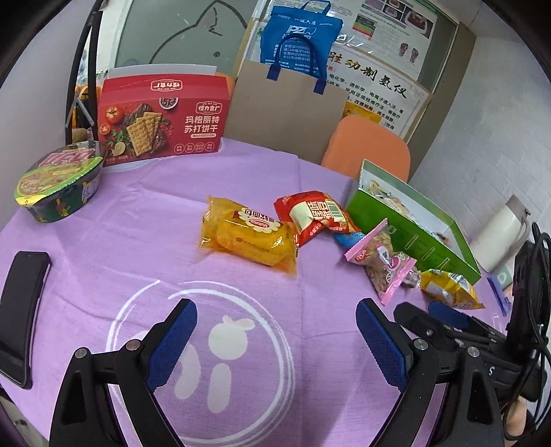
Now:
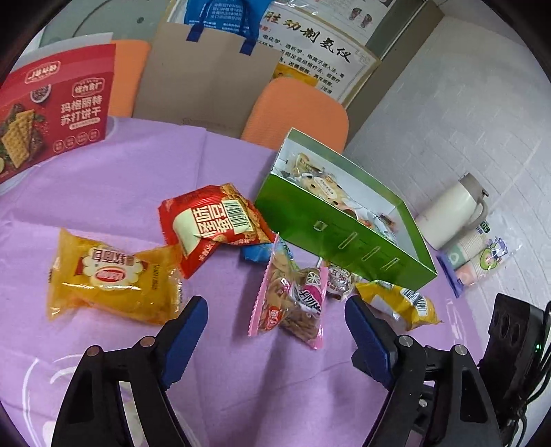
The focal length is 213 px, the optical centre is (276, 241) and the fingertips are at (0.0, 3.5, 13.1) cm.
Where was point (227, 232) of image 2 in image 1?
[329, 219]
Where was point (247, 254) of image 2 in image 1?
[338, 239]
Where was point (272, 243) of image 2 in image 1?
[357, 233]
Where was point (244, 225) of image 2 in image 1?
[340, 217]
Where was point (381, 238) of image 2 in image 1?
[435, 240]
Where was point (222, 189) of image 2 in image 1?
[324, 194]
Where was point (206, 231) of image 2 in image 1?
[317, 215]
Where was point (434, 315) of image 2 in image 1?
[475, 296]
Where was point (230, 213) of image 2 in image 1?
[331, 208]
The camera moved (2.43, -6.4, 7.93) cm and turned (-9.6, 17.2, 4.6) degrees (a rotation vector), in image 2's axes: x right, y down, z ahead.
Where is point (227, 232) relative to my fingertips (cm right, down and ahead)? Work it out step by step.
Same point in image 1: (329, 219)
Lens distortion: small
Corrected for the turn = (329, 219) rotated by (9.6, -17.2, -4.6) degrees = (261, 181)
Shift in y = 181 - 232 = -51 px
Pixels from centre = 181 - 241 = -60 px
Depth = (focal length × move down - pixels from centre × move ahead) / shift = (213 × (-6.4) - (-60) × 7.93) / (-51) = (-1363.2 - (-475.8)) / (-51) = -887.4 / (-51) = 17.4 cm
Right of the camera = (x - centre x) × depth / focal length = (227 - 276) × 17.4 / 213 = -4.0 cm
Down from the camera = (y - centre y) × depth / focal length = (232 - 241) × 17.4 / 213 = -0.7 cm
Offset = (right, down, depth) - fingertips = (-4.0, -0.7, 17.4) - (0.0, 3.5, 13.1) = (-4.0, -4.2, 4.3) cm
Between the fingers? no
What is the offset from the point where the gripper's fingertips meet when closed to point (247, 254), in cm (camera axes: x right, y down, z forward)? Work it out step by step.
Same point in image 1: (338, 239)
Lens distortion: small
Corrected for the turn = (338, 239) rotated by (9.6, -17.2, -4.6) degrees = (271, 201)
Shift in y = 201 - 254 = -53 px
Pixels from centre = 201 - 241 = -40 px
Depth = (focal length × move down - pixels from centre × move ahead) / shift = (213 × (-6.4) - (-40) × 7.93) / (-53) = (-1363.2 - (-317.2)) / (-53) = -1046 / (-53) = 19.7 cm
Right of the camera = (x - centre x) × depth / focal length = (247 - 276) × 19.7 / 213 = -2.7 cm
Down from the camera = (y - centre y) × depth / focal length = (254 - 241) × 19.7 / 213 = 1.2 cm
Offset = (right, down, depth) - fingertips = (-2.7, 1.2, 19.7) - (0.0, 3.5, 13.1) = (-2.7, -2.3, 6.6) cm
Between the fingers? no
